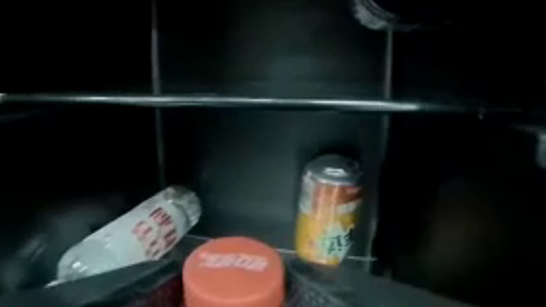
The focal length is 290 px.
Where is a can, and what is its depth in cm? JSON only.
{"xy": [327, 212], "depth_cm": 26.9}
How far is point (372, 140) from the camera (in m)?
0.30
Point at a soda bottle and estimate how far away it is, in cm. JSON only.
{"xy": [236, 298], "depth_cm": 7.5}
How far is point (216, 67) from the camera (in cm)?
34.0
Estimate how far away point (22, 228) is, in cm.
19.8
